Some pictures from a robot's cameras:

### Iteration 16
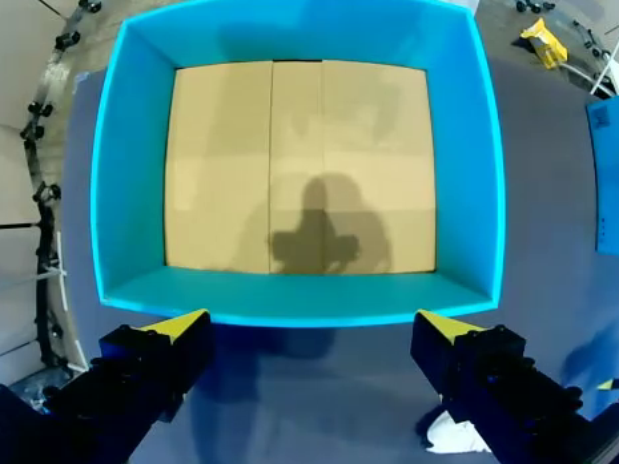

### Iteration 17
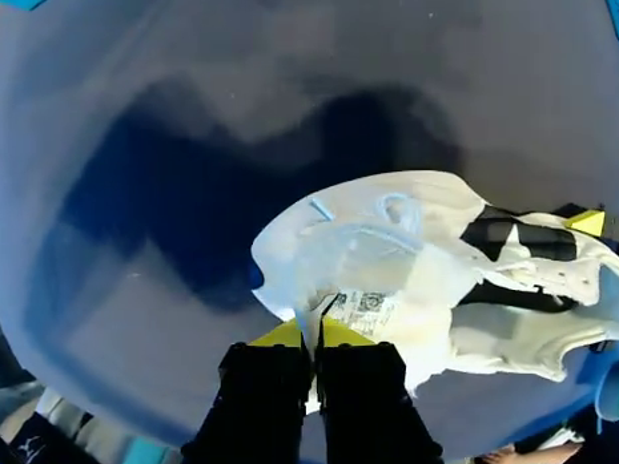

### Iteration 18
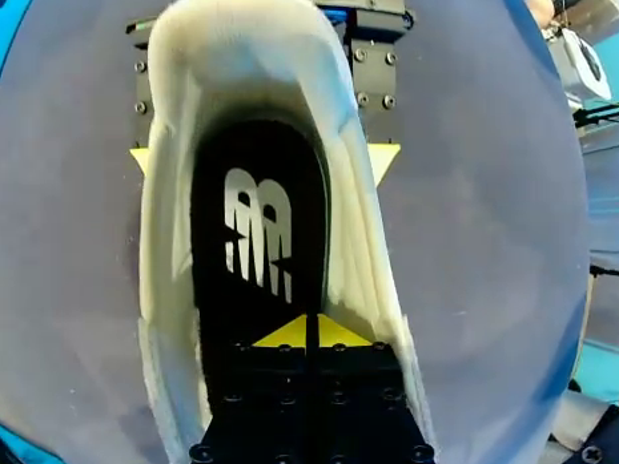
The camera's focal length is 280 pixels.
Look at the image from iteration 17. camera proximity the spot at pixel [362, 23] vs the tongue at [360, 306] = the tongue at [360, 306]
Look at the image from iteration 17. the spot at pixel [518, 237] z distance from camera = 13 cm

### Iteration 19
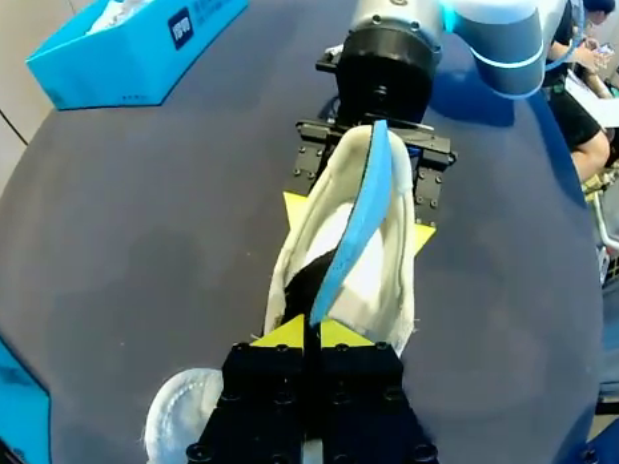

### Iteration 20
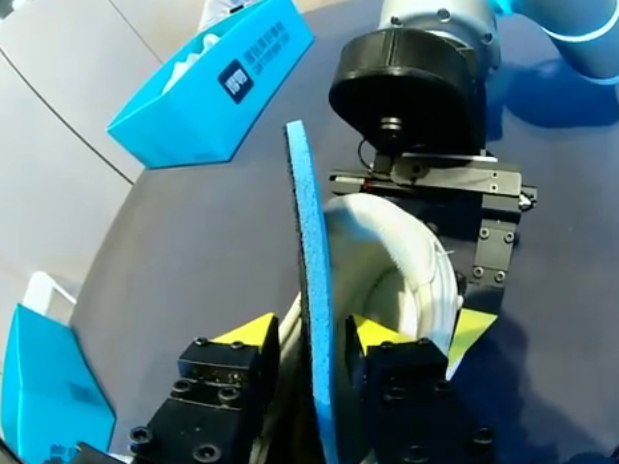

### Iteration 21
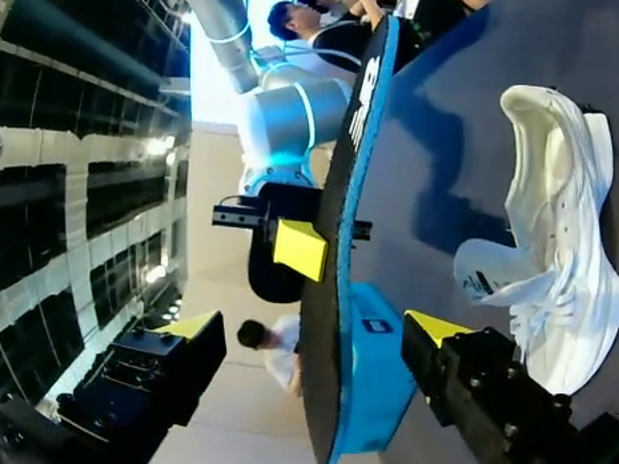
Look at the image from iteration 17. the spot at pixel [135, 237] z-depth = 20 cm
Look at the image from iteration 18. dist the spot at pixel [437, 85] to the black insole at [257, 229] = 17 cm
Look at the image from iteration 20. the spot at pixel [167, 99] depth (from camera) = 29 cm
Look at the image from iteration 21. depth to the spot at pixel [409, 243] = 60 cm
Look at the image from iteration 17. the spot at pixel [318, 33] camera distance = 15 cm
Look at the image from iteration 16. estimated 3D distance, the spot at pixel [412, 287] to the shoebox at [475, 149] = 16 cm
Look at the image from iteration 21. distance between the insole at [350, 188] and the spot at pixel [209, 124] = 241 cm
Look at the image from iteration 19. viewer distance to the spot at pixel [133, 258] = 24 cm
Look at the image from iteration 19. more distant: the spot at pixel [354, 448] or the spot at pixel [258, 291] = the spot at pixel [258, 291]
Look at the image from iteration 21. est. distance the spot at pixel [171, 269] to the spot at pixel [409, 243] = 700 cm
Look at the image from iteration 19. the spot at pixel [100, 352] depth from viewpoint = 20 cm
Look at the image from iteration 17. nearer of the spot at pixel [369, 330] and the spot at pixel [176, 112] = the spot at pixel [369, 330]
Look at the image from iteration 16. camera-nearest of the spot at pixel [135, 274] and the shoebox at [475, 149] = the shoebox at [475, 149]
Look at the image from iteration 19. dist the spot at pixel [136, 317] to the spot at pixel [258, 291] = 12 cm
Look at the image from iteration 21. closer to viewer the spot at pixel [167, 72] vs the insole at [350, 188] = the insole at [350, 188]
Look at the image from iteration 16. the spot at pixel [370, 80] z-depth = 32 cm
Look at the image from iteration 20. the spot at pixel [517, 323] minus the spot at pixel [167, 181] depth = -32 cm
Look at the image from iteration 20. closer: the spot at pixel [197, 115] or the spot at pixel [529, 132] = the spot at pixel [529, 132]
